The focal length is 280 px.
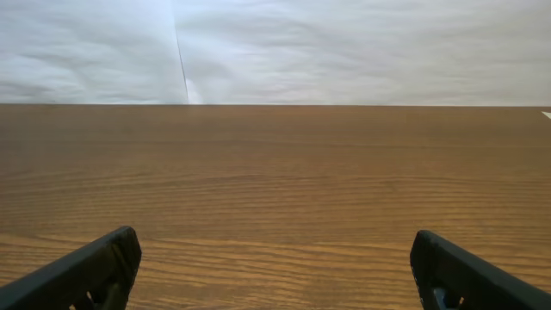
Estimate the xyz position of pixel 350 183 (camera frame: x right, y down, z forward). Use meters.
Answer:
(0.109, 0.037, 0.400)

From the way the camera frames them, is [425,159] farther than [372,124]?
No

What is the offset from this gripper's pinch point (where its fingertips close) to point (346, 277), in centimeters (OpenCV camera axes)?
(7.1, 8.7, 17.7)

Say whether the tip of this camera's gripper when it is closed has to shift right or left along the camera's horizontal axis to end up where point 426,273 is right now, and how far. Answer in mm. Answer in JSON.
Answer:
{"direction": "right", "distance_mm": 48}

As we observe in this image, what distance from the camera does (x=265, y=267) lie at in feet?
0.94

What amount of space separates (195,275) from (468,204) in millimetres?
344

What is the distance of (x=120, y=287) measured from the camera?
88 mm

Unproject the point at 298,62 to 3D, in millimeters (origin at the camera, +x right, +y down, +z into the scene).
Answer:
(50, -198, 584)

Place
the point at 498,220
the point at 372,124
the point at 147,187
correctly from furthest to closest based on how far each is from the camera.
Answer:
the point at 372,124 → the point at 147,187 → the point at 498,220

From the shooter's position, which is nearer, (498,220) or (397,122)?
(498,220)

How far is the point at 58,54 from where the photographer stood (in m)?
0.60

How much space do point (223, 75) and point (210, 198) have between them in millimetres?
326

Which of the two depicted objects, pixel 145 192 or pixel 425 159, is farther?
pixel 425 159

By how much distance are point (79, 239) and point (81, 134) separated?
0.29m

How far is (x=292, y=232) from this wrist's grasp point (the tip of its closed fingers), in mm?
236

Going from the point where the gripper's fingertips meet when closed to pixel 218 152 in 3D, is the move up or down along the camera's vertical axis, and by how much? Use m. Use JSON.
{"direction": "up", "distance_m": 0.039}

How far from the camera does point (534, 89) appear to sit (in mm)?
595

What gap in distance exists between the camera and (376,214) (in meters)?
0.35

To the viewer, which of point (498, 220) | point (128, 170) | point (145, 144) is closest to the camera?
point (498, 220)

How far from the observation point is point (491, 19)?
1.719 ft

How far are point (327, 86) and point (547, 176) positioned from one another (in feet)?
1.28

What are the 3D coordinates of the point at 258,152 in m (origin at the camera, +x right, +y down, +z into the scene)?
(-0.026, -0.008, 0.474)

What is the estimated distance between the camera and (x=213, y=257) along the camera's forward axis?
0.30 meters

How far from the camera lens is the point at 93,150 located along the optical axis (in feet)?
1.59

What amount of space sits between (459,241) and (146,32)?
632mm

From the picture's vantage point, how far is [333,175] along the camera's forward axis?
0.42 m

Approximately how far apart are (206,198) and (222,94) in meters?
0.32
